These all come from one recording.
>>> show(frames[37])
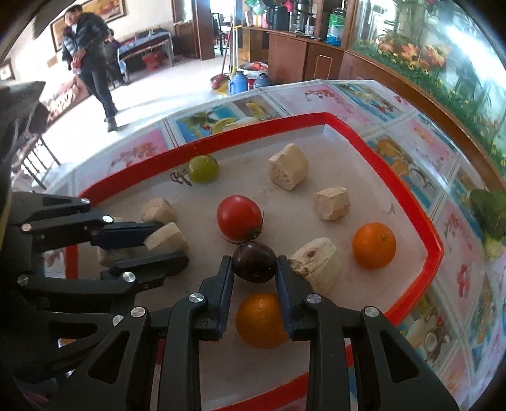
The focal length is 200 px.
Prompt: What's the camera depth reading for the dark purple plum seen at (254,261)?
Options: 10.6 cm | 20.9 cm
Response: 10.6 cm

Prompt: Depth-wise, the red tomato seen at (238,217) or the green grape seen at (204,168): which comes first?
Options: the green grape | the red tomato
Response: the red tomato

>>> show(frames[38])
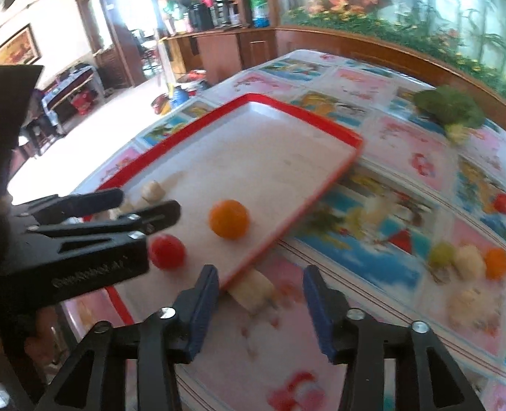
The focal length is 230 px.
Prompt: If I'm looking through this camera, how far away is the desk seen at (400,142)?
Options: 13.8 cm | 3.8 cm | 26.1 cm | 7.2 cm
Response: 26.1 cm

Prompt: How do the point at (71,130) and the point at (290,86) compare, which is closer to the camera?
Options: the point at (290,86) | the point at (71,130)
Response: the point at (290,86)

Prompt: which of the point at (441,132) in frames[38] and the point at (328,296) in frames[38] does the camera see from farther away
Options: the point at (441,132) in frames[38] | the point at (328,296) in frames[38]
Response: the point at (441,132) in frames[38]

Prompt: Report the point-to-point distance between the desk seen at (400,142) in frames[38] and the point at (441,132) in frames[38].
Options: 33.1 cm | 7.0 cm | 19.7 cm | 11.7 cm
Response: 11.7 cm

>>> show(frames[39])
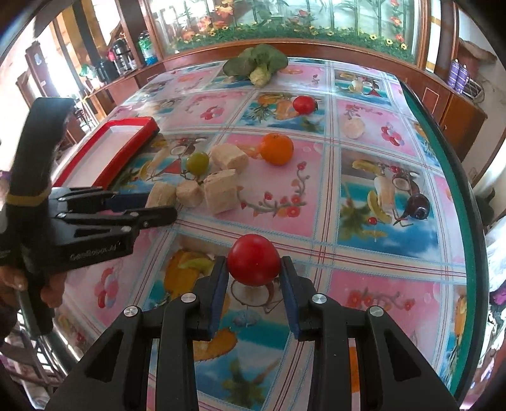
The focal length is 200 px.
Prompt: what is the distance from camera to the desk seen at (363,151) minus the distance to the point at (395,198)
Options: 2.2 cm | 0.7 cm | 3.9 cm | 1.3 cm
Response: 3.9 cm

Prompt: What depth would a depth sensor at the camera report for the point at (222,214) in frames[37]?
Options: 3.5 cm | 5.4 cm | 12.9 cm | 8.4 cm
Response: 12.9 cm

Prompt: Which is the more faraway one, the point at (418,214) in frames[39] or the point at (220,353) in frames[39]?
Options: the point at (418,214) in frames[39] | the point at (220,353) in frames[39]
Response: the point at (418,214) in frames[39]

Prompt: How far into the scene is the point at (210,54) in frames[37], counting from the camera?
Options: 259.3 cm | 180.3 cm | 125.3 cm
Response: 259.3 cm

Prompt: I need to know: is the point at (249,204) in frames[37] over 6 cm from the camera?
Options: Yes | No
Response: Yes

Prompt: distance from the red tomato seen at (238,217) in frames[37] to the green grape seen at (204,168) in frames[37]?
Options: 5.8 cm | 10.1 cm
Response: 5.8 cm

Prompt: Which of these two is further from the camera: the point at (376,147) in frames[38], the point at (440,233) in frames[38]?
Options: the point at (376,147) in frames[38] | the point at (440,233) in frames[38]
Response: the point at (376,147) in frames[38]

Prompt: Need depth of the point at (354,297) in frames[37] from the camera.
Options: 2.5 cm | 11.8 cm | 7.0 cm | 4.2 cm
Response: 11.8 cm

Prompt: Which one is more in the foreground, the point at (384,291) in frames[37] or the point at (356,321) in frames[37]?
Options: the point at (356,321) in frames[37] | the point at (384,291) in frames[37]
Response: the point at (356,321) in frames[37]

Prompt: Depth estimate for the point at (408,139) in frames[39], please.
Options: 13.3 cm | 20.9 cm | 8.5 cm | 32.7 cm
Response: 20.9 cm

